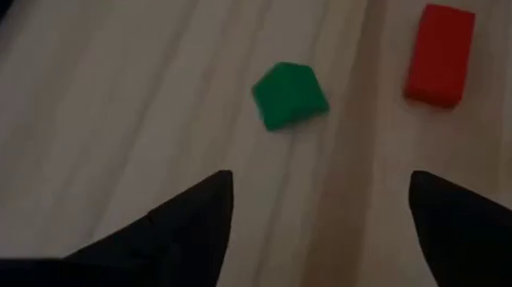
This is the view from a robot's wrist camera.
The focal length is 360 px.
To center on the small green block seen at x=290, y=94, the arm must translate left.
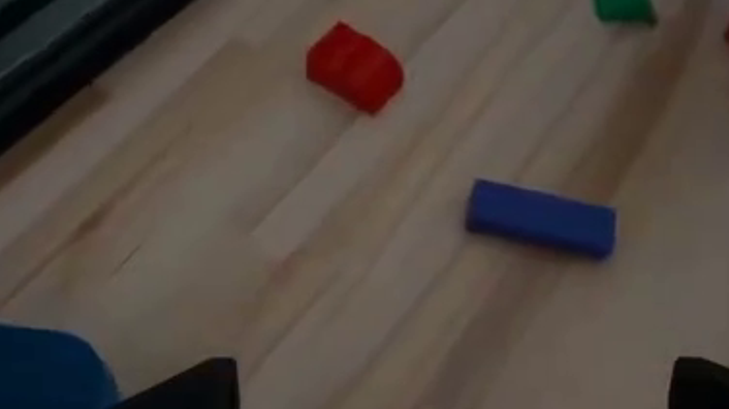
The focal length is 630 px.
To center on the blue bar seen at x=539, y=218, the arm must translate right.
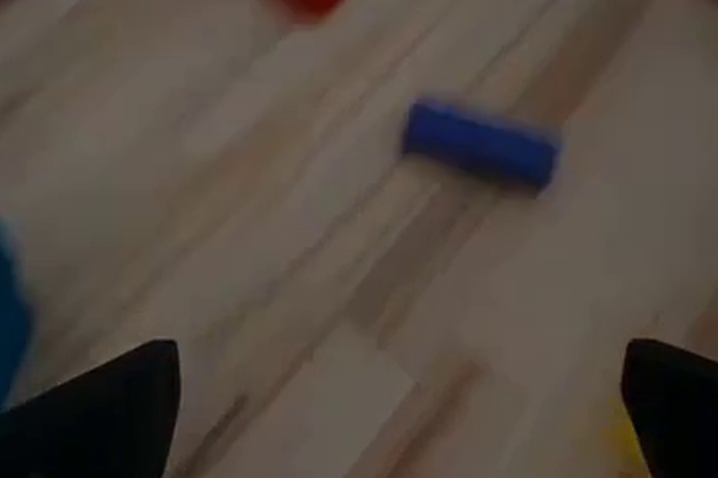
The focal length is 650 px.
To center on the blue bar seen at x=481, y=140, the arm must translate right.
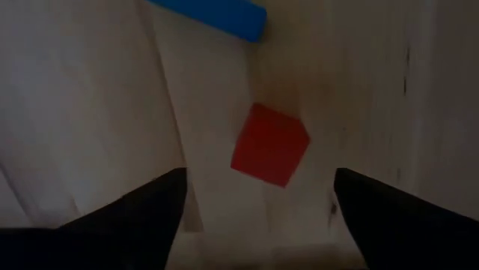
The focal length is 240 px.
To center on the blue bar seen at x=217, y=16, the arm must translate left.
